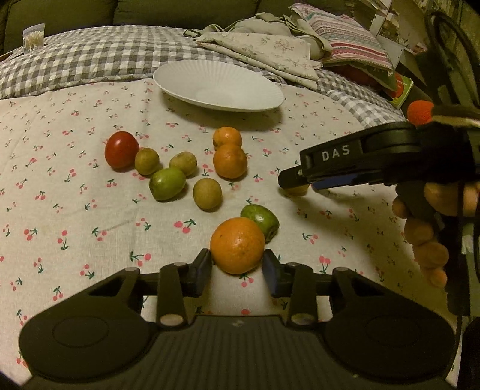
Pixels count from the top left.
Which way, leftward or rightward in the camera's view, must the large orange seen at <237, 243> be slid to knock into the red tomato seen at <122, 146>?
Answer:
leftward
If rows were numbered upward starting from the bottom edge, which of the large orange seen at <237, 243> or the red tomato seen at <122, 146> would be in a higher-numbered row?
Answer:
the red tomato
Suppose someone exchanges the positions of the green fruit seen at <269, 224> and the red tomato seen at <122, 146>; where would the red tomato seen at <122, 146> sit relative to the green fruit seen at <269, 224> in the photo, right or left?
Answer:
right
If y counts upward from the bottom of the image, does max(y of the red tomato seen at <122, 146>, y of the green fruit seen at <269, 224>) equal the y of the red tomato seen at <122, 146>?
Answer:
yes
